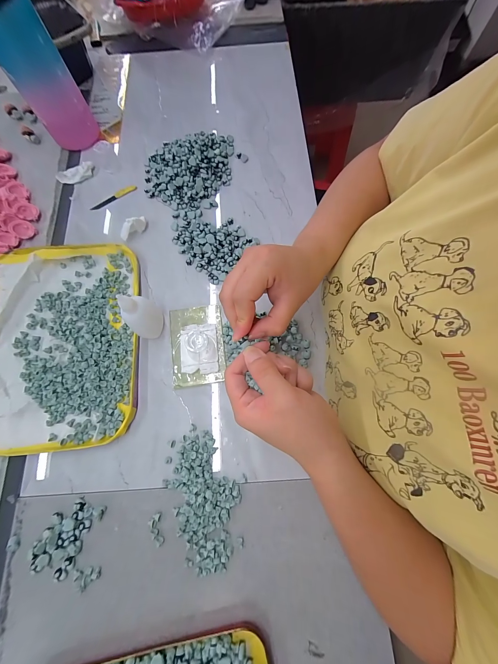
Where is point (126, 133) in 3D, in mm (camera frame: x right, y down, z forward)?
(-228, -370, 467)

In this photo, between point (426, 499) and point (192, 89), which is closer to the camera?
point (426, 499)

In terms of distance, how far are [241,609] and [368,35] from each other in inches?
49.85

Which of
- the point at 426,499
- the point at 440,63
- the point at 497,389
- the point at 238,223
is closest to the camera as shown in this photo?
the point at 497,389

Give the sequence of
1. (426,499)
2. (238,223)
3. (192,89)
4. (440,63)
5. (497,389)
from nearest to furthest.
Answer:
(497,389) → (426,499) → (238,223) → (192,89) → (440,63)

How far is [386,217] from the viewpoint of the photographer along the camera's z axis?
0.723ft

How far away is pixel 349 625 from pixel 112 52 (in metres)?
1.006

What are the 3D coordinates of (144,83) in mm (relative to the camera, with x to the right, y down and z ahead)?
(-206, -490, 494)

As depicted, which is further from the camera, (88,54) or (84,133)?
(88,54)

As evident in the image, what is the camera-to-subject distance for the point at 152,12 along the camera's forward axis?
495 millimetres

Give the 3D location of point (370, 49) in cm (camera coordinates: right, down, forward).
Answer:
(35.9, -83.4, 74.1)

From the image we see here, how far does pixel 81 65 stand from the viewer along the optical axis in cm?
50.9

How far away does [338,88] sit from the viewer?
0.832 metres

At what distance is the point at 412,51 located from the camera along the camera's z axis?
2.495 feet

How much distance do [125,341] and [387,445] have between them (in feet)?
1.043

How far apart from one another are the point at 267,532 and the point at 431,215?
0.340 m

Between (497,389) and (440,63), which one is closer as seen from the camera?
(497,389)

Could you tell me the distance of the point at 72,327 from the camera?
339 millimetres

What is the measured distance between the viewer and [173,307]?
355 millimetres

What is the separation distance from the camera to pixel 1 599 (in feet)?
0.868

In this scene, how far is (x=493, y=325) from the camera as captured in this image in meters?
0.149

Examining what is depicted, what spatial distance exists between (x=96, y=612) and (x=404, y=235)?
0.464 metres

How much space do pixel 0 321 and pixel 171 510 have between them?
32.9 centimetres
